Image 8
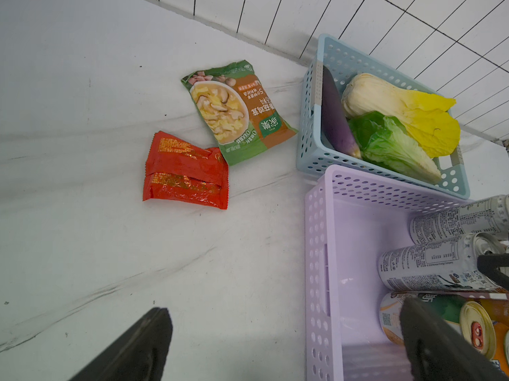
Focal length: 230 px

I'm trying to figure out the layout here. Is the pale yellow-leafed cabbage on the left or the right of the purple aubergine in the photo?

right

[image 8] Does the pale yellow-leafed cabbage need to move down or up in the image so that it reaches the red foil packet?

down

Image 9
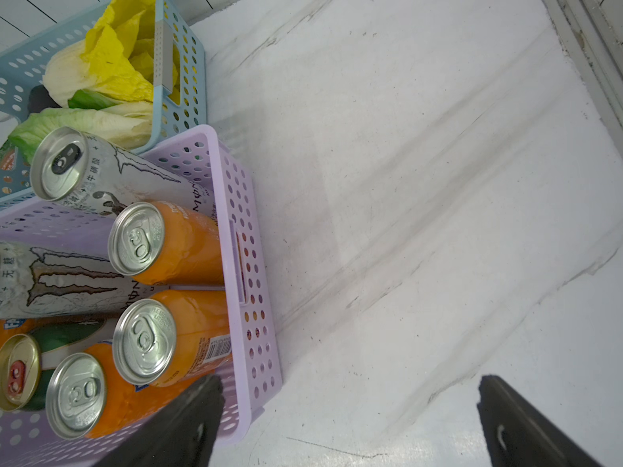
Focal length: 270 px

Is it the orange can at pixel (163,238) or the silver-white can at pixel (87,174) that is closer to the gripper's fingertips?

orange can

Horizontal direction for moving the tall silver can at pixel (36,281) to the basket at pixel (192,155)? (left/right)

right

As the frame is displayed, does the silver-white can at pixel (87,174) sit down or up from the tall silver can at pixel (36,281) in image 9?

up

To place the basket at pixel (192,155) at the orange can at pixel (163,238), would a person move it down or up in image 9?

down

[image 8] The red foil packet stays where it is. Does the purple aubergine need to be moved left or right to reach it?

left

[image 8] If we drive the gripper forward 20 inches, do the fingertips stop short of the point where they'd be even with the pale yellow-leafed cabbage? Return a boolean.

false

